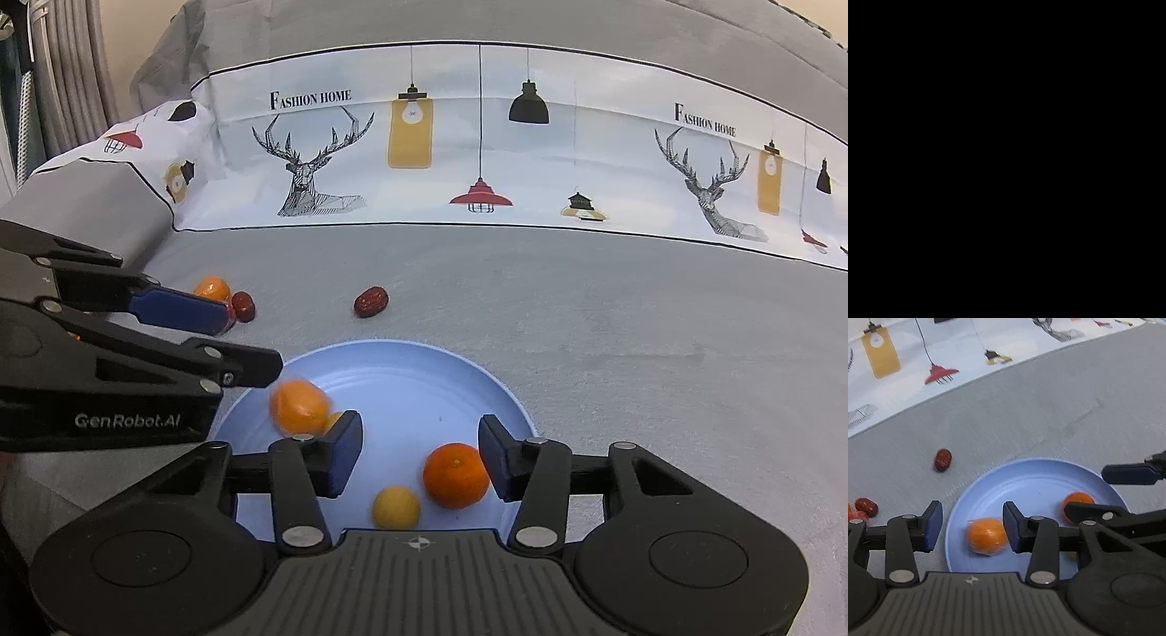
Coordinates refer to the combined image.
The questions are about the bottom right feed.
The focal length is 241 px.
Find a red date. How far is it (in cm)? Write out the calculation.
Position in the image: (943, 459)
Opposite edges: (938, 472), (946, 449)
Size in pixels = √((946 - 938)² + (472 - 449)²) = 24 px
True size ≈ 3.4 cm
Distance = focal length · true size / size in pixels = 241 · 3.4 / 24 = 34.1 cm
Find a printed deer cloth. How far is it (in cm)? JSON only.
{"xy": [884, 362], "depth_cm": 47.5}
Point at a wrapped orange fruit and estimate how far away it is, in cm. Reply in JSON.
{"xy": [987, 536], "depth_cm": 22.3}
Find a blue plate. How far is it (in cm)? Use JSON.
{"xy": [1032, 478], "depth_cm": 29.2}
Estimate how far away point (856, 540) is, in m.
0.08
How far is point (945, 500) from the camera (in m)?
0.29
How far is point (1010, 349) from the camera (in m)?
0.56
